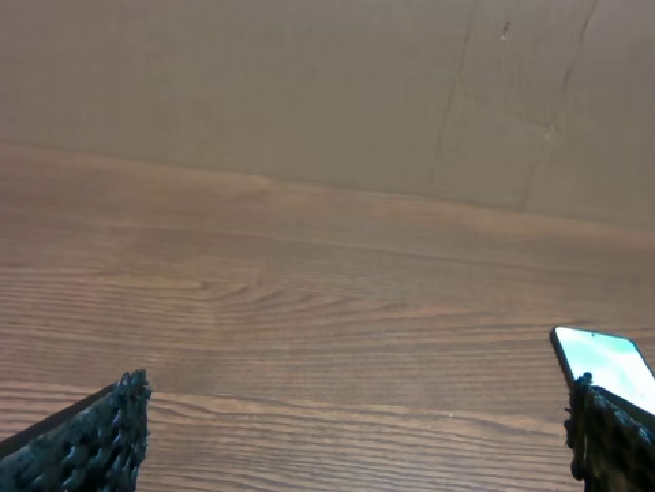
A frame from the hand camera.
farther of the spot at pixel (x=93, y=447) and the spot at pixel (x=265, y=44) - The spot at pixel (x=265, y=44)
estimated depth of the spot at pixel (x=163, y=275) - 40 cm
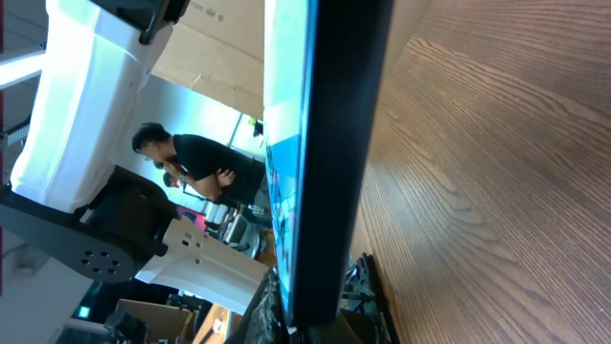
farther of the spot at pixel (x=265, y=243) and the spot at pixel (x=152, y=34) - The spot at pixel (x=265, y=243)
estimated depth of the spot at pixel (x=478, y=114) - 46 cm
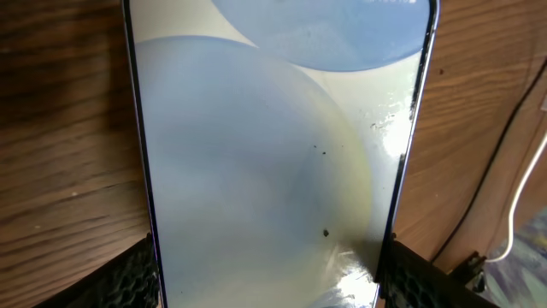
farther of the spot at pixel (x=127, y=171) and the spot at pixel (x=38, y=35) - The spot at pixel (x=127, y=171)
estimated depth of the spot at pixel (x=320, y=116) - 8 cm
